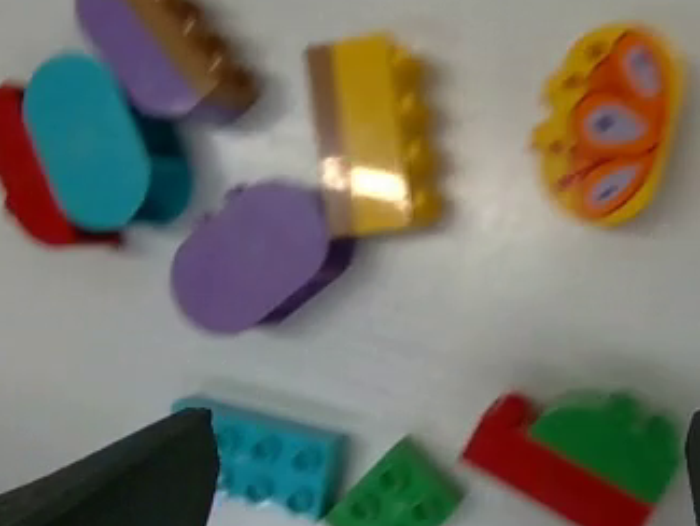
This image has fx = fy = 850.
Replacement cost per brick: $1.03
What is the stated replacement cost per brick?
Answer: $1.03 per brick
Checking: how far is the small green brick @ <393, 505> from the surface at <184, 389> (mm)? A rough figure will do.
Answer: Roughly 98 millimeters.
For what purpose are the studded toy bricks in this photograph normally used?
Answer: They are normally connected together to build toy structures and models.
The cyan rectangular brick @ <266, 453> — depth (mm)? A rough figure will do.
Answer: Depth: 310 millimeters.
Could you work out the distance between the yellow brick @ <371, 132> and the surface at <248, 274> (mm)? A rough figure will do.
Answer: About 64 millimeters apart.
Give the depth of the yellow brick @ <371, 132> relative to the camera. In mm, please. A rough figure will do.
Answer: 282 millimeters.
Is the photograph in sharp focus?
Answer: No, the photograph is noticeably blurry.
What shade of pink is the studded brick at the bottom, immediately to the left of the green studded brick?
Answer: That brick is not pink; it is cyan.
